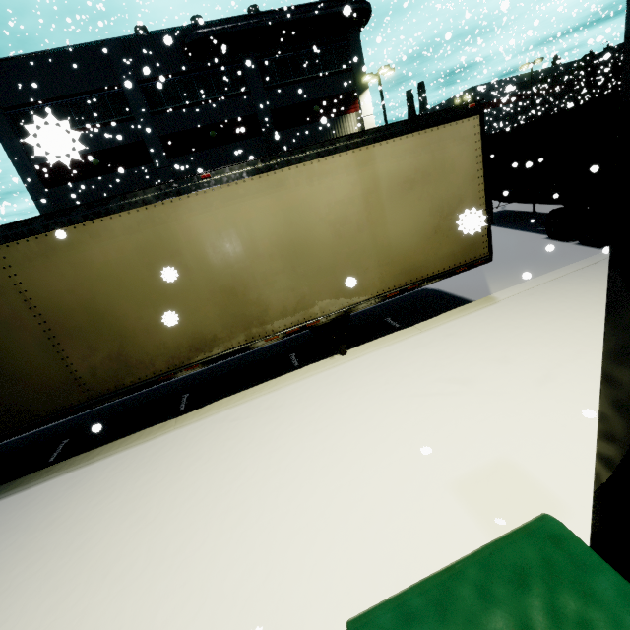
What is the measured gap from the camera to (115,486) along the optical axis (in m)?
4.58

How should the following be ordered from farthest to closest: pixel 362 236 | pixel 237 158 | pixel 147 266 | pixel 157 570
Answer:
pixel 237 158 → pixel 362 236 → pixel 147 266 → pixel 157 570

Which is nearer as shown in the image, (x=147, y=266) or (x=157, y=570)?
(x=157, y=570)

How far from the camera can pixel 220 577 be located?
9.91 ft

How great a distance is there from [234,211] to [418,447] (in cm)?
415

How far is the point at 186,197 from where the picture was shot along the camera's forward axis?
180 inches

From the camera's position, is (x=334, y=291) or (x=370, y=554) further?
(x=334, y=291)

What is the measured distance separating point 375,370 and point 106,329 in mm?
4353

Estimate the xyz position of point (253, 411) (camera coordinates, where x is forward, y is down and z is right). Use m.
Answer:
(5.38, 1.65, -1.05)

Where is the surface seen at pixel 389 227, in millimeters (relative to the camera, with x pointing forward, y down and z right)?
(5551, -1535, 1310)

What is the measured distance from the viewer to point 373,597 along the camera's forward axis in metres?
2.56

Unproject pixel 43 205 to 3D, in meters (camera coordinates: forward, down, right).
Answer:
(20.89, -7.28, -17.99)

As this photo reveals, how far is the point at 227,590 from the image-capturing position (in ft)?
9.52

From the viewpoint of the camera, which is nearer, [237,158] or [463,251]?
[463,251]

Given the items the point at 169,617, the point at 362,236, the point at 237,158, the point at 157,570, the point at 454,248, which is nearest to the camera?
the point at 169,617

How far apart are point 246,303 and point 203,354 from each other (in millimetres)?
1132

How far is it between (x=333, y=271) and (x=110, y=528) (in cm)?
471

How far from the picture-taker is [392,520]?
3.09 metres

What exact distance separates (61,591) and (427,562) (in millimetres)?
3785

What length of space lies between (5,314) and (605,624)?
6.50 meters

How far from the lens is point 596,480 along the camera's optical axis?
1840 millimetres

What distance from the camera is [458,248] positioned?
605 centimetres

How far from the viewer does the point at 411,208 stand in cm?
556
